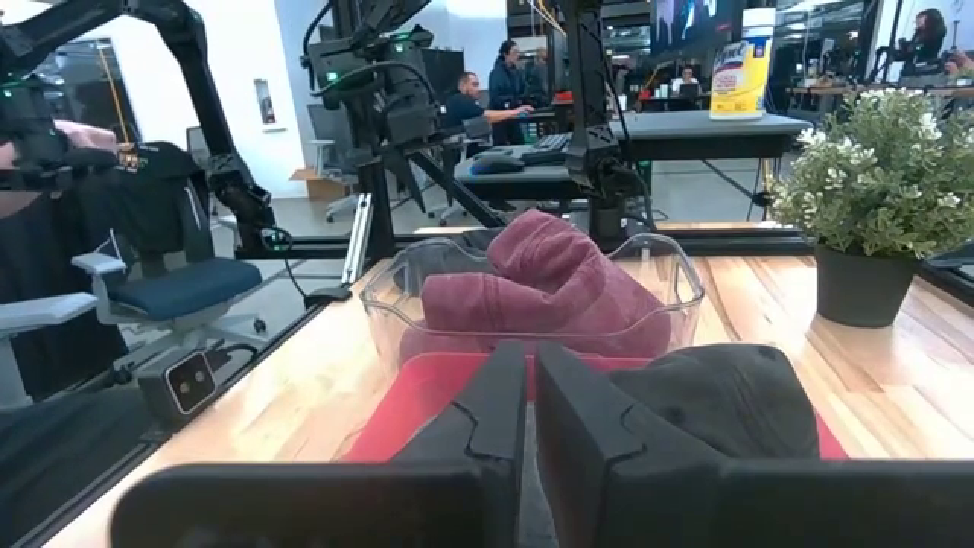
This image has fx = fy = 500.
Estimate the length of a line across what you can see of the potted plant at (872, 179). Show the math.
Real size ~ 22.1 cm
Endpoints: (872, 92), (872, 326)
Size in the image = 326 - 92 = 234 px
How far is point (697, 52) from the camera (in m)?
0.997
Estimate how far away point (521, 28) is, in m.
3.985
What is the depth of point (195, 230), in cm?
193.7
